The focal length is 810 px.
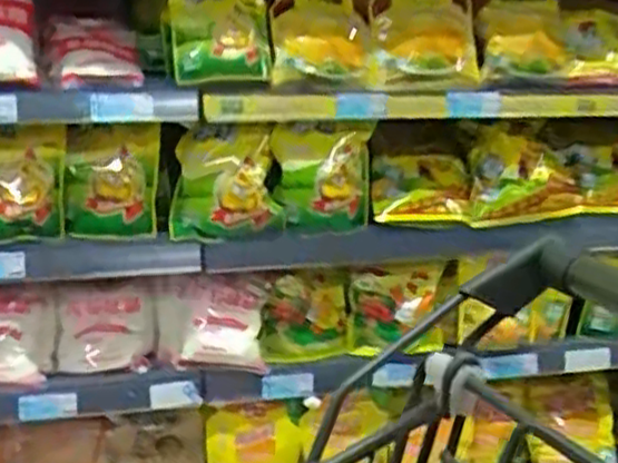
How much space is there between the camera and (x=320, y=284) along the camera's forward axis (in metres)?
1.268

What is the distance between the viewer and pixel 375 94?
42.33 inches

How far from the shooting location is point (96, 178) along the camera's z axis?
1.117 meters

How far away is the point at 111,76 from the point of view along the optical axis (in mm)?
1056

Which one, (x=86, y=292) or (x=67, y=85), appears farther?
(x=86, y=292)

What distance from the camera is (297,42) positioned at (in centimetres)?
108.3

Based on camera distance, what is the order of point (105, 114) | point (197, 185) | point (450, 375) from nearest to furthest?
point (450, 375)
point (105, 114)
point (197, 185)

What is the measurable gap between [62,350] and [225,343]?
9.52 inches

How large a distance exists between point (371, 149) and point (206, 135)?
25.8 centimetres

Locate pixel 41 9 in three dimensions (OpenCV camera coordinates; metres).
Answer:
(-0.364, -0.303, 1.092)

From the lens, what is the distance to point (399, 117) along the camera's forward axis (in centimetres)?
108.8

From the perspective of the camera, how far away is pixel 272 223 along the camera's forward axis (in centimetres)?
117.7

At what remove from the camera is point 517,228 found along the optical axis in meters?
1.129

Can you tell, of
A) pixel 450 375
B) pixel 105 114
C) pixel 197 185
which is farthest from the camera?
pixel 197 185

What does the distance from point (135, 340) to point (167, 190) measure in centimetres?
23.5

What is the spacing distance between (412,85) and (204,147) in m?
0.329

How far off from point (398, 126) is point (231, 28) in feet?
0.879

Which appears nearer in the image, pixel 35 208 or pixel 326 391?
pixel 35 208

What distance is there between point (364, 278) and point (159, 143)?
372 millimetres

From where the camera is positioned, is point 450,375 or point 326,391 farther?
point 326,391

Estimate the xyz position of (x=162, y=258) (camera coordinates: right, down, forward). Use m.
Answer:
(-0.207, 0.038, 1.132)

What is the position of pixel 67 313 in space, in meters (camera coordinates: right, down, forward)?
(-0.359, 0.122, 1.190)

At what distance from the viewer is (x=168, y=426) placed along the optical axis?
129.5 centimetres
